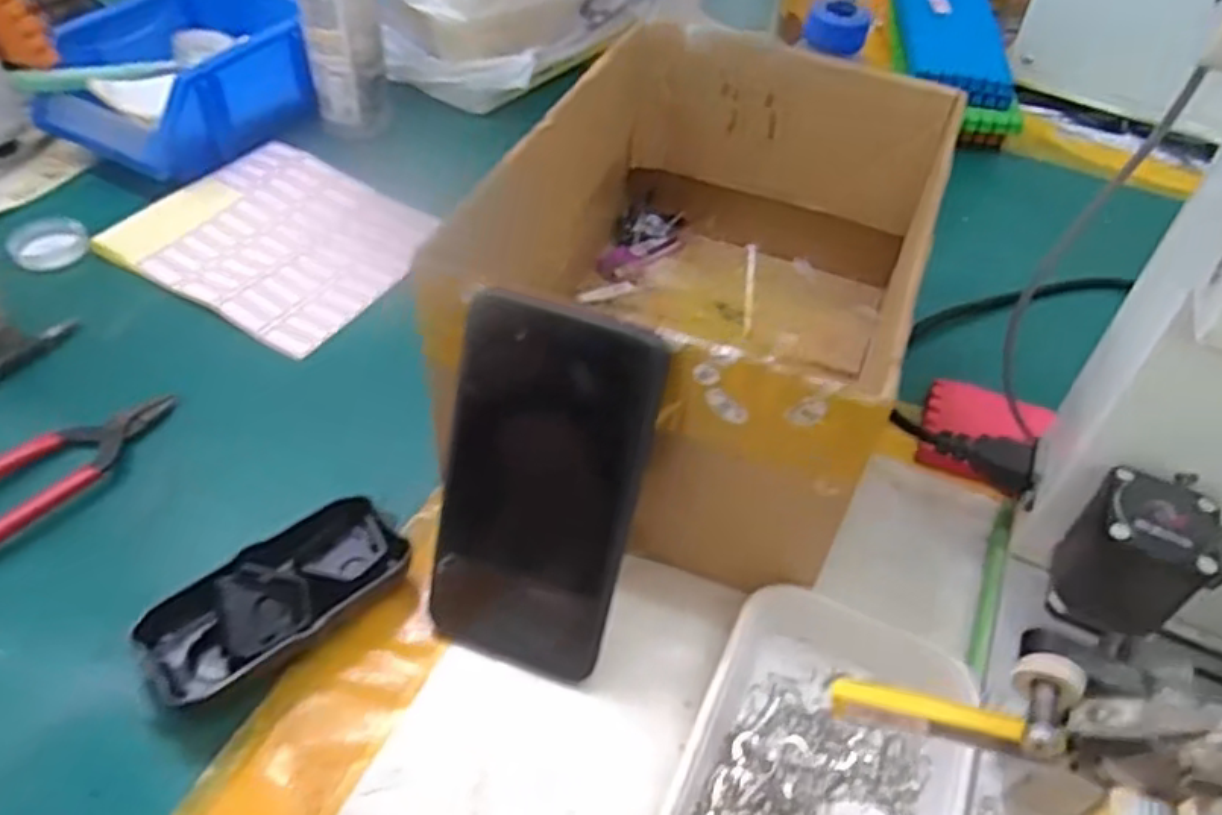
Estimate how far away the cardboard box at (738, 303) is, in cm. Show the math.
Edge pixels: (772, 41), (631, 555)
Real span ≈ 28.1 cm
Apparent span = sqrt((772 - 631)^2 + (555 - 41)^2) = 533 px
Focal length ≈ 870 px
Distance from the camera = focal length * real span / apparent span = 870 * 28.1 / 533 = 45.9 cm
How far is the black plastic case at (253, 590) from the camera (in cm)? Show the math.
Edge pixels: (144, 685), (394, 527)
Real span ≈ 12.5 cm
Apparent span = sqrt((394 - 144)^2 + (685 - 527)^2) = 296 px
Distance from the camera = focal length * real span / apparent span = 870 * 12.5 / 296 = 36.7 cm
